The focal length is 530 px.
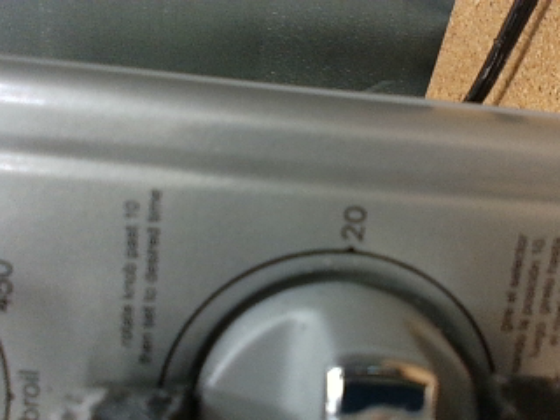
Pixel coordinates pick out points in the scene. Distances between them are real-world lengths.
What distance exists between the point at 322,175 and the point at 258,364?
2.3 cm

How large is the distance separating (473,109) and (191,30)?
0.884 ft

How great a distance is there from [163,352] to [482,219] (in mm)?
42

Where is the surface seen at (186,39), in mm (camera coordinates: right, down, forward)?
(-60, -98, 312)

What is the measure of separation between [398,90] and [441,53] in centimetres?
3.5

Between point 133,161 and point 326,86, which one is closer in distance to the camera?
point 133,161

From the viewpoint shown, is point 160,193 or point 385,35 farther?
point 385,35

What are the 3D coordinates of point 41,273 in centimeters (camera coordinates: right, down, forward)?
(-2.9, 0.8, 6.3)

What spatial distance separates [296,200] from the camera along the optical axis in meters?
0.062

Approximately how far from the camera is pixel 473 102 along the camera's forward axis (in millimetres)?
231

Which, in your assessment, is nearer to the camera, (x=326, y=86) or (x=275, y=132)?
(x=275, y=132)

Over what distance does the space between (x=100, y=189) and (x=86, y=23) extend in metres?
0.284

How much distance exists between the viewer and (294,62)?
31.9cm

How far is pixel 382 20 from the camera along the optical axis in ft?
1.009

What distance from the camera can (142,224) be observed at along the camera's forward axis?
6.2 cm

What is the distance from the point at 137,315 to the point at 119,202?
0.014 metres

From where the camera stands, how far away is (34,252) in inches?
2.44

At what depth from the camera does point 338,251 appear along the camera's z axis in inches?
2.52

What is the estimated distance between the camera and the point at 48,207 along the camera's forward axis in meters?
0.061

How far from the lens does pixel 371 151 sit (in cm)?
6.2

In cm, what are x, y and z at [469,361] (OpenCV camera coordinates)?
(2.3, 1.9, 6.8)
